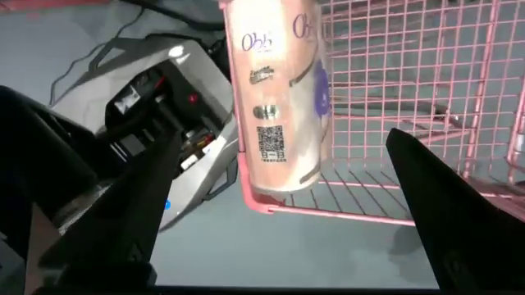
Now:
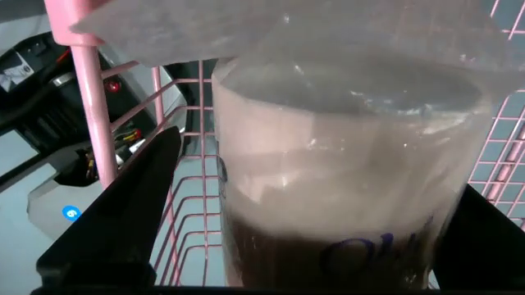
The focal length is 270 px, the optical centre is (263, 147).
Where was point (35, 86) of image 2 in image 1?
[141, 106]
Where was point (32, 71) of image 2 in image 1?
[139, 97]
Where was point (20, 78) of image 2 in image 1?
[131, 103]
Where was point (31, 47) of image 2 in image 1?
[139, 80]
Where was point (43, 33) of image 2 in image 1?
[148, 68]
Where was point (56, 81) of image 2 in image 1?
[156, 99]
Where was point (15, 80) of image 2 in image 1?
[128, 105]
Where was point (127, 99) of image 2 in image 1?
[202, 107]
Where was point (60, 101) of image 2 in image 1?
[157, 114]
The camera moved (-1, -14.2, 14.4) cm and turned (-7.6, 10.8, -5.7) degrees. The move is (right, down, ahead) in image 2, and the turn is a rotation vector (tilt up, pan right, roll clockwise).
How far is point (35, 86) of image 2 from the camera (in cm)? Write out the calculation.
Match in image 1: (141, 106)
Lens distortion: small
With the camera's turn undone = (141, 106) rotated by (7.6, -10.8, 5.7) degrees = (75, 45)
Parallax in y = 45 - 86 = -41 px
Pixels from centre = 45 - 147 = -102 px
Depth = (focal length × move down - pixels from centre × move ahead) / parallax = (270 × (-14.2) - (-102) × 14.4) / (-41) = (-3834 - (-1468.8)) / (-41) = -2365.2 / (-41) = 57.7 cm
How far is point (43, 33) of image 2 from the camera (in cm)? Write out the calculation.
Match in image 1: (148, 68)
Lens distortion: small
With the camera's turn undone = (148, 68) rotated by (7.6, -10.8, 5.7) degrees = (85, 0)
Parallax in x = 85 - 43 = 42 px
Pixels from centre = 85 - 263 = -178 px
Depth = (focal length × move right - pixels from centre × move ahead) / parallax = (270 × (-1) - (-178) × 14.4) / 42 = (-270 - (-2563.2)) / 42 = 2293.2 / 42 = 54.6 cm
